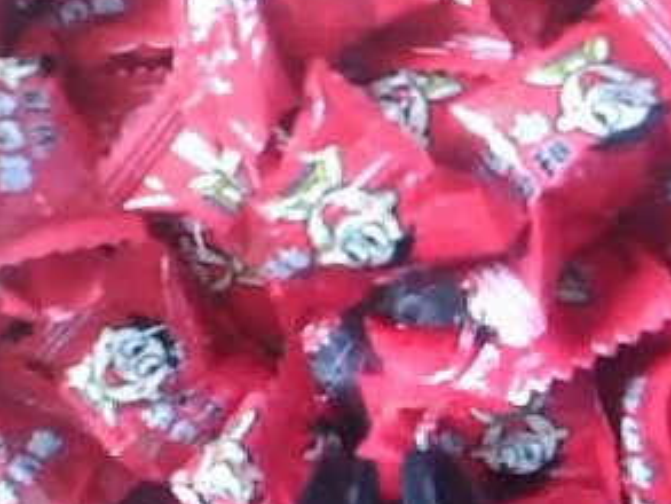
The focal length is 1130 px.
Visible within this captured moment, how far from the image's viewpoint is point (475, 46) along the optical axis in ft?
0.452

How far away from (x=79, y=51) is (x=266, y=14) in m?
0.041

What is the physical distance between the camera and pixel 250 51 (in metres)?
0.132

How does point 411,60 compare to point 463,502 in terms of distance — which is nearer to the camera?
point 463,502

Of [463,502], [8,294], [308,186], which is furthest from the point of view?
[8,294]

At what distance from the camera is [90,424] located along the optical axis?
16.1 centimetres

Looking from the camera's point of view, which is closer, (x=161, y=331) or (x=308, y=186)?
(x=308, y=186)

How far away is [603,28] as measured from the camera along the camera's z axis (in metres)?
0.130

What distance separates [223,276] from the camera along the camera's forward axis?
163mm

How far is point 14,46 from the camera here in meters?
0.159

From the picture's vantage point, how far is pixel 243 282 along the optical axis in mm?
162

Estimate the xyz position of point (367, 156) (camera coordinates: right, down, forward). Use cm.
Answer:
(0.4, -1.1, 12.8)

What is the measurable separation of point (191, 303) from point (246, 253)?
0.015 meters

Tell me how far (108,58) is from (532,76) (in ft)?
0.213

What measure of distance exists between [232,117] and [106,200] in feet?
0.079

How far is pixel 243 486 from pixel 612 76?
7.1 centimetres

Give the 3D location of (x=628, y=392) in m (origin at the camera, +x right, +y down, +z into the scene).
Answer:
(0.036, 0.017, 0.136)

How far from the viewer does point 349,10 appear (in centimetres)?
13.6

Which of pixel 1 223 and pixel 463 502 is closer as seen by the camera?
pixel 463 502

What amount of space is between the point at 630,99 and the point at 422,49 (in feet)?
0.097

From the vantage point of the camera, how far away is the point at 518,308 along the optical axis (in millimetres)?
129

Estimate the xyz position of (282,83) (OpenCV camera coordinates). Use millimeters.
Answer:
(-6, -20, 134)

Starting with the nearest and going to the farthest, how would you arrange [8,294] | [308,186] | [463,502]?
[463,502] < [308,186] < [8,294]
